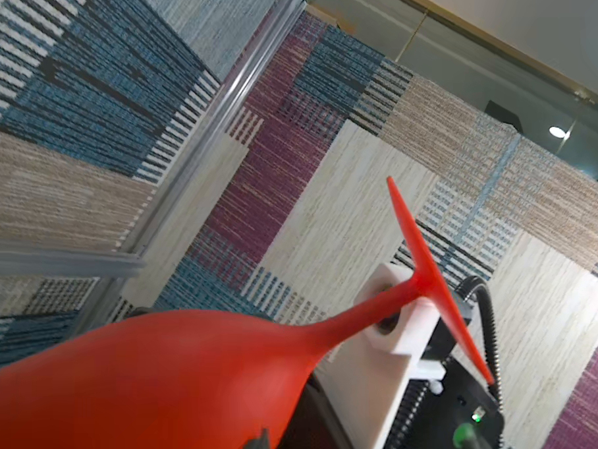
Say the depth of the surface at (427, 324). In cm, please.
18.9 cm

Say the depth of the surface at (108, 70). In cm, please.
62.4 cm

Find the depth of the surface at (533, 438). In cm, please.
69.0 cm

How far away does the surface at (165, 35) sit from the point where this was shot in cm?
66.6 cm

What is the distance between the camera and the surface at (87, 77) in cm?
60.6 cm

For this image, determine the depth of the surface at (91, 380). In cm, please.
15.6 cm

